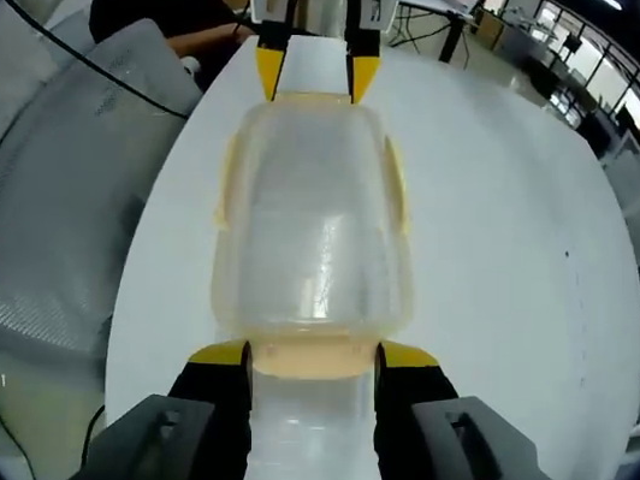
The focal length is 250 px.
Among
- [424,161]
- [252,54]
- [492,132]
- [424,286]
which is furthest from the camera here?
[252,54]

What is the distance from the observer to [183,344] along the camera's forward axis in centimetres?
18.3

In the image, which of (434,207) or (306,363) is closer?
(306,363)

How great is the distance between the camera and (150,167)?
28.0cm

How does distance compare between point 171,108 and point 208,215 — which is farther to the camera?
point 171,108

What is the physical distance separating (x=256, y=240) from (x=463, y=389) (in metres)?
0.235

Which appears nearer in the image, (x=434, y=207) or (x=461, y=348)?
(x=461, y=348)

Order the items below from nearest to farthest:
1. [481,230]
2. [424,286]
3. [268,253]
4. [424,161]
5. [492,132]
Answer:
[268,253] → [424,286] → [481,230] → [424,161] → [492,132]

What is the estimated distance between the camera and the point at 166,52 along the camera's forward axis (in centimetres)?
24.2

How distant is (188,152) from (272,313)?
225 mm

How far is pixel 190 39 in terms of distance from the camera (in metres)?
0.525

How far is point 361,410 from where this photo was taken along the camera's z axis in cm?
17.3

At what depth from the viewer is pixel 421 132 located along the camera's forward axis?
0.314 metres

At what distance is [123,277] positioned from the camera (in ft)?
0.656

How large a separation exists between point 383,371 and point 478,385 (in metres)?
0.189

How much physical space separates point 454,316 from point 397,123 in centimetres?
25.9

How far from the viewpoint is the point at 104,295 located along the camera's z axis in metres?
0.202

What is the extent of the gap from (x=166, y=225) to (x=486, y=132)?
493 mm

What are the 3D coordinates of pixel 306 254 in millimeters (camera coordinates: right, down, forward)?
(-11, 11, 195)

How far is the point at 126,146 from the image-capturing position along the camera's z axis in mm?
242

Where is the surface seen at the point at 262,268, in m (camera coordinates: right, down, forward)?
(-0.043, 0.022, 0.188)

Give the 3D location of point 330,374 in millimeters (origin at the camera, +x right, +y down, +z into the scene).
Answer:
(6, 68, 115)

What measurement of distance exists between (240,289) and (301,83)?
12.73 inches
